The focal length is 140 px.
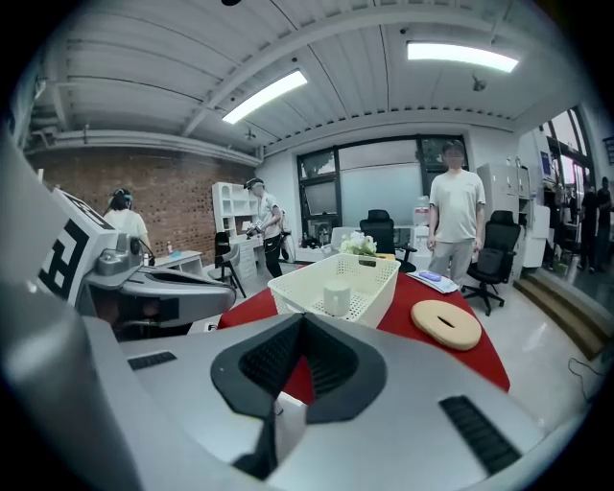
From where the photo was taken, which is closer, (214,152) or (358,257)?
(358,257)

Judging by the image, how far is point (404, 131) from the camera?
76.19 inches

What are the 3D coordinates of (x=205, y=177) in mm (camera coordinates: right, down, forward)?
(-1942, -1248, 2306)

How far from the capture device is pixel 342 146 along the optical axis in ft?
8.70

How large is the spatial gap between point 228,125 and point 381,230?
3026mm

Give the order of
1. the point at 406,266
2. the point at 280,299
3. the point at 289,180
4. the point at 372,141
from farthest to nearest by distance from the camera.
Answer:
the point at 289,180 > the point at 372,141 > the point at 406,266 > the point at 280,299

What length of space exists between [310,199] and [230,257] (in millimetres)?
2142

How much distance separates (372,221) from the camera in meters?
1.84

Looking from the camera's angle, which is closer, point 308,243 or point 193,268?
point 193,268

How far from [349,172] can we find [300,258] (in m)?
2.15

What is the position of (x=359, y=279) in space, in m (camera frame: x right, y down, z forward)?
(0.203, 0.143, 0.540)

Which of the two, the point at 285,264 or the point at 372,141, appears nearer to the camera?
the point at 372,141

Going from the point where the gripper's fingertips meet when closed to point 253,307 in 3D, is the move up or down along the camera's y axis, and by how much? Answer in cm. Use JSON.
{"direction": "down", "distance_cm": 18.6}

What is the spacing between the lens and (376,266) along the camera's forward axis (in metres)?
0.49

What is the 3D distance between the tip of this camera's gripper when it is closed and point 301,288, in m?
0.36

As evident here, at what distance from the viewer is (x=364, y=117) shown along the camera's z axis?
200.6cm

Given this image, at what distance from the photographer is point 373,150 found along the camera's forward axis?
2430 mm

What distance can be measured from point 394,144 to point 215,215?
3719 mm

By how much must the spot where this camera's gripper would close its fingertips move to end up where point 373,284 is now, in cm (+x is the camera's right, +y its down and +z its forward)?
(25.2, 10.0, 39.2)

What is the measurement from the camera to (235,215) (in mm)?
2691

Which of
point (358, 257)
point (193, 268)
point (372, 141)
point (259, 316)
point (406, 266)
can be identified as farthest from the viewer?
point (372, 141)

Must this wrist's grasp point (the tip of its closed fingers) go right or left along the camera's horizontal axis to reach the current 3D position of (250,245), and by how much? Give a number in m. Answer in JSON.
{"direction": "left", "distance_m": 1.066}

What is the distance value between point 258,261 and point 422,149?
4.20 m

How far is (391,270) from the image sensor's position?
0.45m

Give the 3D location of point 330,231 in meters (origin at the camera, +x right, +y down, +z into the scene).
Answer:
(0.516, -0.254, 3.188)

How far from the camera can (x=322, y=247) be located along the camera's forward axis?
2.58 metres

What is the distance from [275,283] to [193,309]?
290 millimetres
